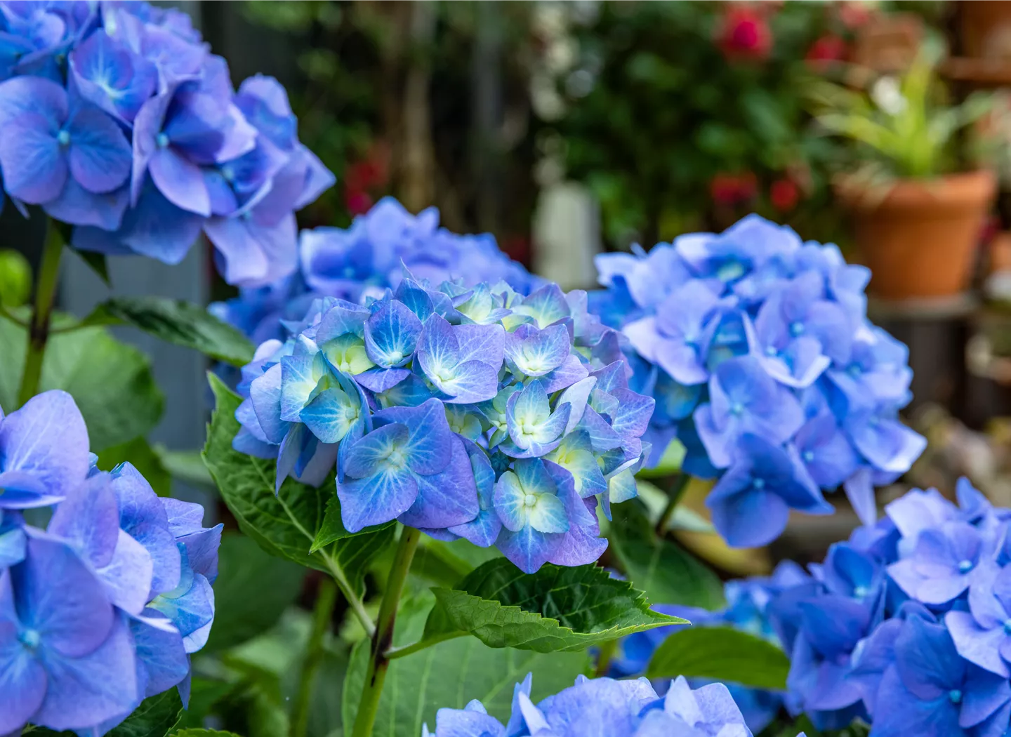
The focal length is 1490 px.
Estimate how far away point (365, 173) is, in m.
2.05
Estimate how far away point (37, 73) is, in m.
0.54
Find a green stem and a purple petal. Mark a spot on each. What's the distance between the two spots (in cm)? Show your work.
Green stem: pixel (41, 314), depth ≈ 59.6 cm
Purple petal: pixel (62, 599), depth ≈ 38.0 cm
Gap across the image ≈ 10.8 cm
Depth gap = 59.6 - 38.0 = 21.6 cm
Straight-line distance = sqrt(gap across the image^2 + depth gap^2) = sqrt(10.8^2 + 21.6^2) = 24.1 cm
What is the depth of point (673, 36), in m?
2.23
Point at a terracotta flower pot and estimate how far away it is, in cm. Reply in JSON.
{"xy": [921, 231], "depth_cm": 184.9}
